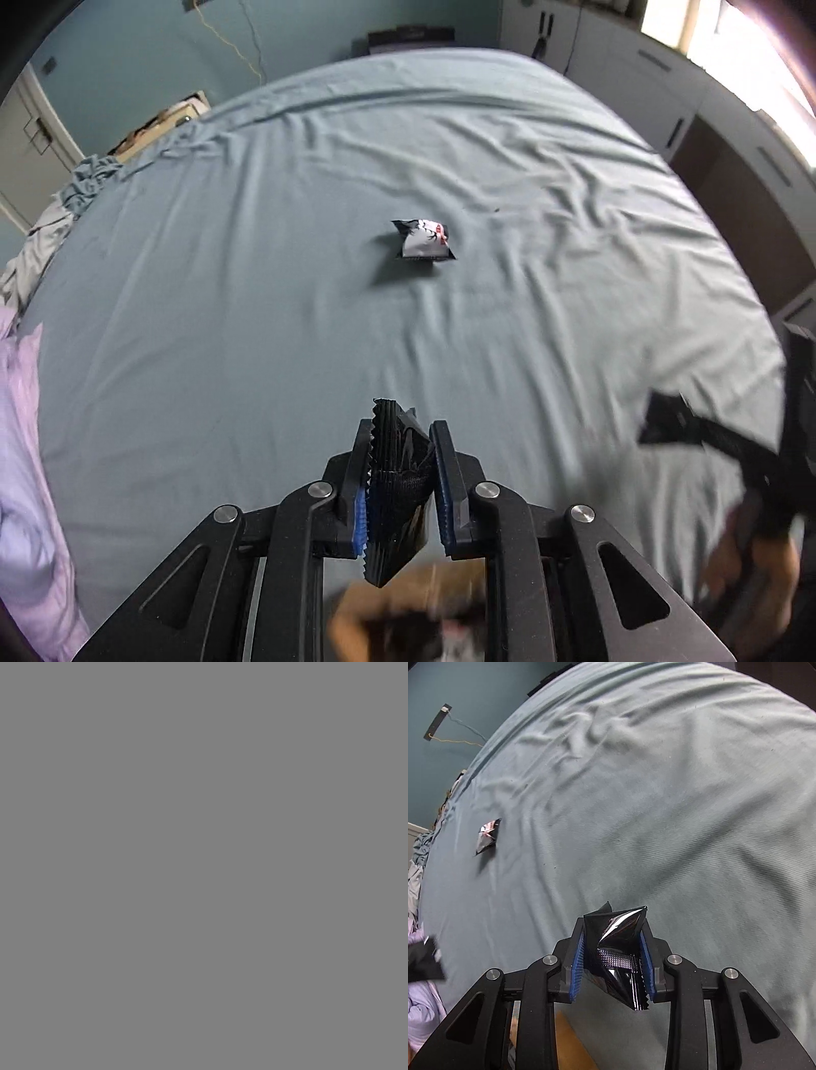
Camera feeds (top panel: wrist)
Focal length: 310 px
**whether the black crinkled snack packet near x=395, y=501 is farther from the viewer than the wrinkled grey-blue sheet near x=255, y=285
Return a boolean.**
false

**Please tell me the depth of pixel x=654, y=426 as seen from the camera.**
It's about 13.9 cm away.

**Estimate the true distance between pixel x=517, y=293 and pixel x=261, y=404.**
26.0 cm

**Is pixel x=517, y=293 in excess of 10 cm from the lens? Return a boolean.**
true

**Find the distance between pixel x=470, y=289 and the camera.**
Roughly 29.1 cm.

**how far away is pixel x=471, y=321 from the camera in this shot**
27.9 cm or so.

